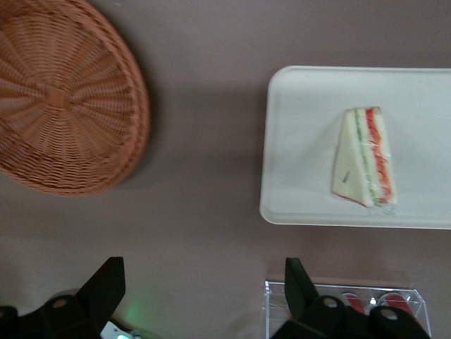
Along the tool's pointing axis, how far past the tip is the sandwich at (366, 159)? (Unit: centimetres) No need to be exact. 21 cm
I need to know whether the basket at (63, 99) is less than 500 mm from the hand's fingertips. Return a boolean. True
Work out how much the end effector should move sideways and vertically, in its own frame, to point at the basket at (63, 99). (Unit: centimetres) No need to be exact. Left: 23 cm, up: 12 cm
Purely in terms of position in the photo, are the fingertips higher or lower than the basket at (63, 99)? Lower
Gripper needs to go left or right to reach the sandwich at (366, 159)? Right
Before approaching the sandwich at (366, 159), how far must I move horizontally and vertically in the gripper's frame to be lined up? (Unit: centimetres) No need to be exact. Right: 20 cm, up: 4 cm
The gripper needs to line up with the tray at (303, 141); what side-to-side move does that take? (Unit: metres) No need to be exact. Right: 0.13 m
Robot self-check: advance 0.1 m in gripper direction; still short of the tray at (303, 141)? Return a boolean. True
